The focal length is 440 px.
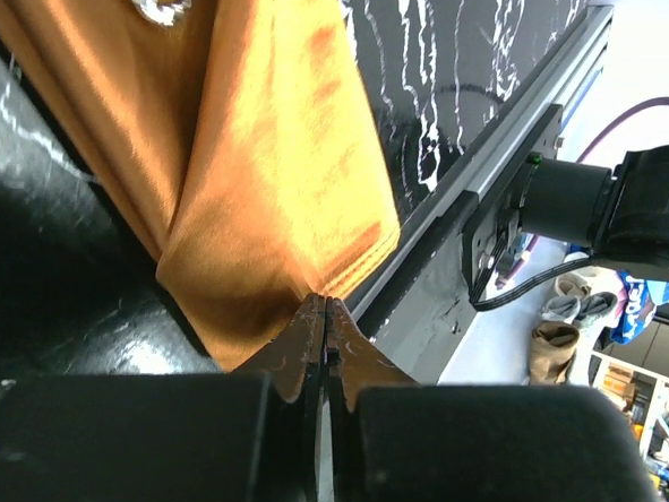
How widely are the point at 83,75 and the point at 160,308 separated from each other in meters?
0.07

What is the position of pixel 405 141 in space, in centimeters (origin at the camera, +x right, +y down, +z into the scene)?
(3.5, -5.3, 21.5)

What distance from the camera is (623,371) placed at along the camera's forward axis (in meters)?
3.41

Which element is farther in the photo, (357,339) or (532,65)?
(532,65)

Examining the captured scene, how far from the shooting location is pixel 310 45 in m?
0.14

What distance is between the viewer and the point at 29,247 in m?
0.10

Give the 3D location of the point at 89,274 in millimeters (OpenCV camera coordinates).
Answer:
(-61, 6, 109)

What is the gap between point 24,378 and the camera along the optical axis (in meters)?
0.10

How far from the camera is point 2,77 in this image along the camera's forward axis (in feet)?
0.28

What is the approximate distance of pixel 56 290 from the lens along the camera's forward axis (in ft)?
0.34

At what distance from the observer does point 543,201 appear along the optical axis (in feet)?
1.10

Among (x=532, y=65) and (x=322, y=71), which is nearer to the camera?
(x=322, y=71)

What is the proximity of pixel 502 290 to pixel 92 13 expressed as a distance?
1.326ft

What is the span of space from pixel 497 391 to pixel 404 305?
0.756ft

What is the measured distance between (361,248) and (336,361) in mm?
85

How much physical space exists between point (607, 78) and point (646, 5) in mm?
92

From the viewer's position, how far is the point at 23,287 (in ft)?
0.32

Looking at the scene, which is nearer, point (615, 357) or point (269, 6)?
point (269, 6)

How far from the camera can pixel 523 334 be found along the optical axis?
0.59 m

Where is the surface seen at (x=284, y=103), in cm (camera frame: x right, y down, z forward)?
(-1.5, -4.5, 13.3)

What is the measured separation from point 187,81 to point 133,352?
0.249 feet

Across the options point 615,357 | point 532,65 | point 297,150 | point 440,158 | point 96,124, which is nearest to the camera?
point 96,124

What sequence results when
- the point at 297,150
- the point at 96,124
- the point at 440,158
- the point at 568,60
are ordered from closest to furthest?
the point at 96,124 < the point at 297,150 < the point at 440,158 < the point at 568,60
